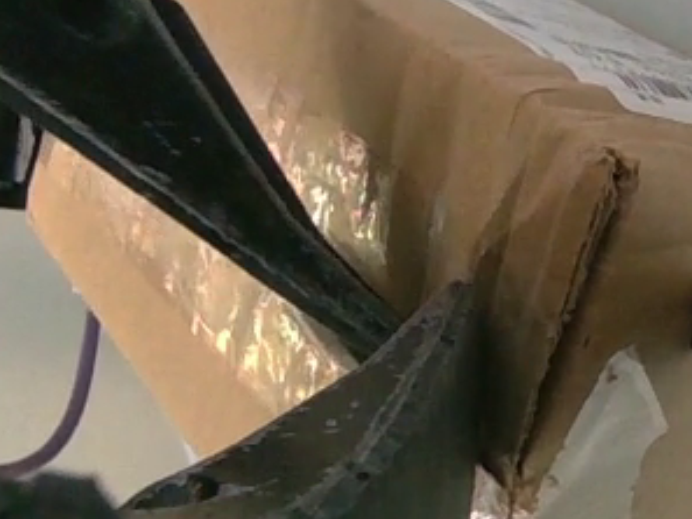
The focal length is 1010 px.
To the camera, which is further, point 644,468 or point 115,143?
point 644,468

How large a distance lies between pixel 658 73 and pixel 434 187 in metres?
0.06

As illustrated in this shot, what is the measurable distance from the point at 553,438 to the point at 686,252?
1.24 inches

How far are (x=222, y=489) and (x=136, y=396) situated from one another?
0.42 metres

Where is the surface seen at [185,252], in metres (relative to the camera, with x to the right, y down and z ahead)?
(-0.030, -0.002, 0.209)

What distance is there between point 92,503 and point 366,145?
122mm

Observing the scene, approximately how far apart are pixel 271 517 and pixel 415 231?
0.268 feet

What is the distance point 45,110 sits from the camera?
4.70 inches

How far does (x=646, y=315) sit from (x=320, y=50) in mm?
72

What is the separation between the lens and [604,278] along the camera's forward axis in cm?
12.7

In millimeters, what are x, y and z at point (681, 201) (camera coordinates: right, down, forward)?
(45, -8, 131)

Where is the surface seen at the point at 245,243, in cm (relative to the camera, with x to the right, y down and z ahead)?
(-1.2, -0.2, 13.8)

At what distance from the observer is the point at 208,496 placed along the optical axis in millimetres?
84

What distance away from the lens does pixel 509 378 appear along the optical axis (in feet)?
0.45

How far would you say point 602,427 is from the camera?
0.463 feet

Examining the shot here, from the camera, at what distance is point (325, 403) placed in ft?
0.34

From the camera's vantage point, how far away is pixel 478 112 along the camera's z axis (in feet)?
0.46

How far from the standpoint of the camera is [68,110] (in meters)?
0.12

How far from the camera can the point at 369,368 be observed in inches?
4.50
